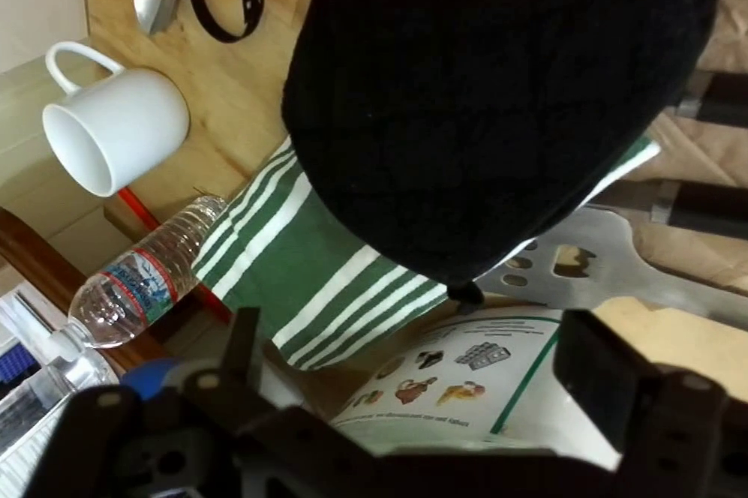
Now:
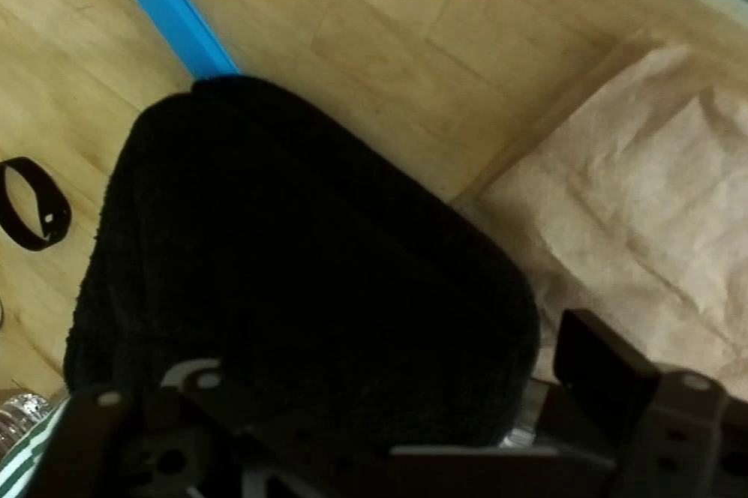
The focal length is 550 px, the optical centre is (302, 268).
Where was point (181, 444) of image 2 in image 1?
on the gripper
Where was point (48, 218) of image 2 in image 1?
[248, 5]
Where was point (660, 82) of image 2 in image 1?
out of view
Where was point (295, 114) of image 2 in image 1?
out of view
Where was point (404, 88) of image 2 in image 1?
out of view
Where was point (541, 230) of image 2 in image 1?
out of view
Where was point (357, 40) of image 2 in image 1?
out of view
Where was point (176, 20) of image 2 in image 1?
out of view
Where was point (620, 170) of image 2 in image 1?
out of view
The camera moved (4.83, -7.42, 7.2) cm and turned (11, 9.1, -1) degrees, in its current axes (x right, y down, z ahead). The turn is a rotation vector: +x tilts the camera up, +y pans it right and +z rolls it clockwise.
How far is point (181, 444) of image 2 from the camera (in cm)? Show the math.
In image 1: it moves with the camera, so can't triangulate
Depth by eye ≈ 11.3 cm
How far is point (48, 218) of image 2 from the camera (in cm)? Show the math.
In image 1: (248, 5)
Lens distortion: small
With the camera's turn undone = (248, 5) rotated by (-11, -9.1, 1) degrees = (168, 119)
Disparity in x = 168 - 48 = 120 px
Pixels from centre = 168 - 302 = -134 px
Depth = (focal length · move right - pixels from centre · move ahead) / disparity = (550 · 4.83 - (-134) · 7.2) / 120 = (2656.5 - (-964.8)) / 120 = 3621.3 / 120 = 30.2 cm
